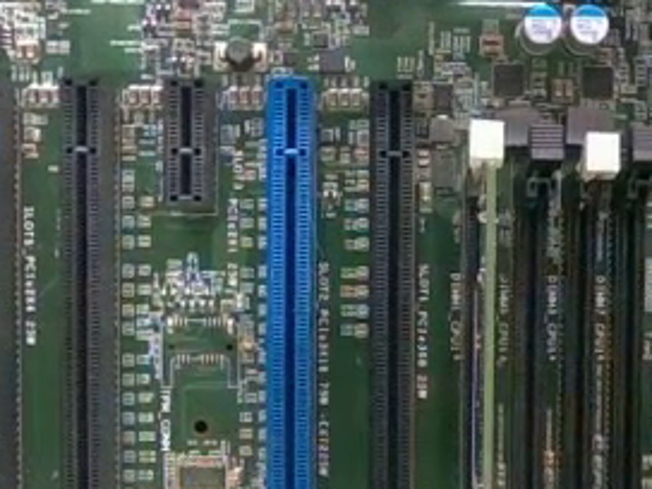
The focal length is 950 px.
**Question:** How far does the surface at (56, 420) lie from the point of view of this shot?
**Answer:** about 20.0 centimeters

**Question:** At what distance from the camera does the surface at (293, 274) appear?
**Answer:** about 19.3 centimeters

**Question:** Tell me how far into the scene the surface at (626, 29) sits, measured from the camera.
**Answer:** about 19.8 centimeters

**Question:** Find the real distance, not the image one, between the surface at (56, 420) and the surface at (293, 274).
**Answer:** about 5.8 centimeters

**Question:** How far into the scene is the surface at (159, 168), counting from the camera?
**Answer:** about 20.3 centimeters

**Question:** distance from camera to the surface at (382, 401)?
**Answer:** about 19.3 centimeters

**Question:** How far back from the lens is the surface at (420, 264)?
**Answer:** about 19.7 centimeters

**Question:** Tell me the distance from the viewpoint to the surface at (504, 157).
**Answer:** about 19.4 centimeters

